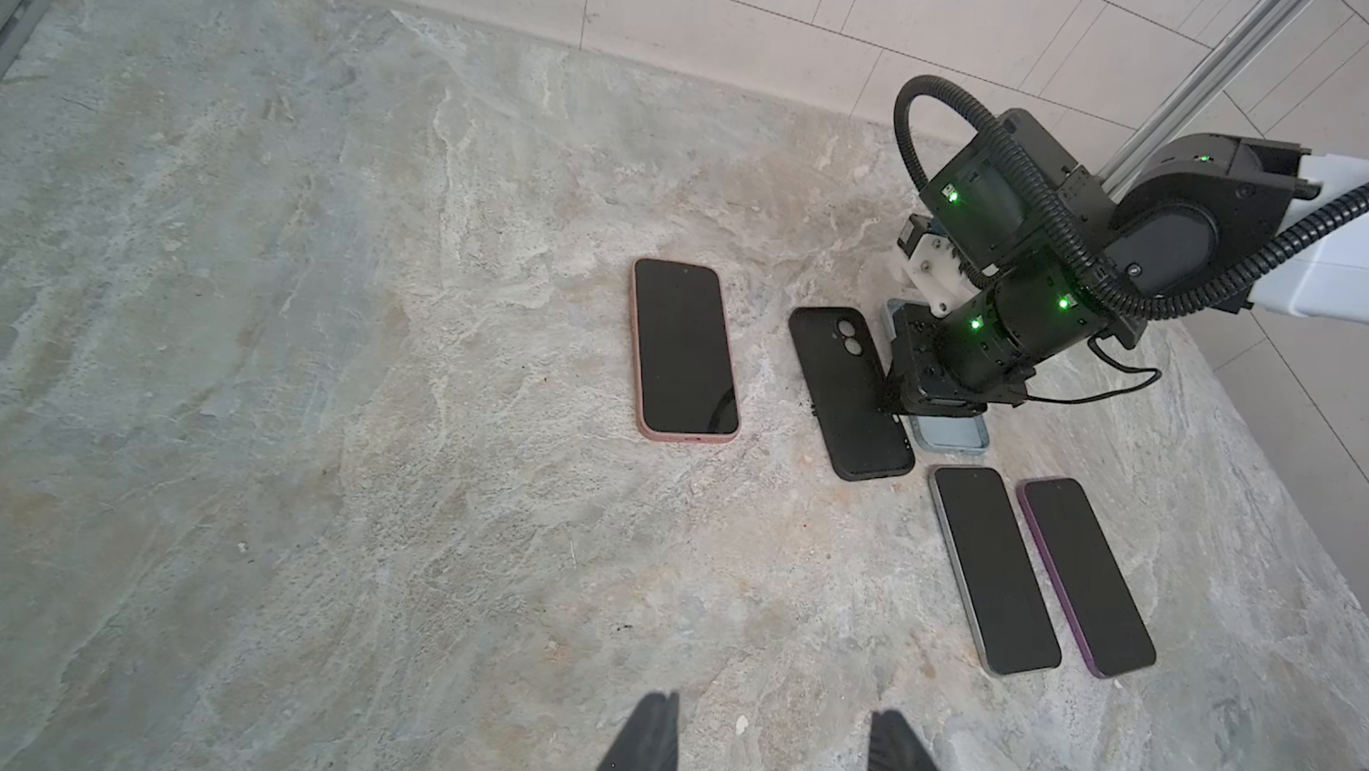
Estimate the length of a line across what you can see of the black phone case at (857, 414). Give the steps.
Real span ≈ 15.1 cm
Endpoints: (819, 306), (879, 477)
Span in the image = √((879 − 819)² + (477 − 306)²) = 181 px
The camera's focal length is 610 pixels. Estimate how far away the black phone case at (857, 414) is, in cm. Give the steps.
Distance from the camera = focal length × real span ÷ span in the image = 610 × 15.1 ÷ 181 = 50.9 cm
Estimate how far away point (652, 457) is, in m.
0.41
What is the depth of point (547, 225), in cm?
48.0
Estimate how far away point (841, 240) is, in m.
0.61
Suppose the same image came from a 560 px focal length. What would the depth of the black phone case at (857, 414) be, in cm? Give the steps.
Distance from the camera = focal length × real span ÷ span in the image = 560 × 15.1 ÷ 181 = 46.7 cm
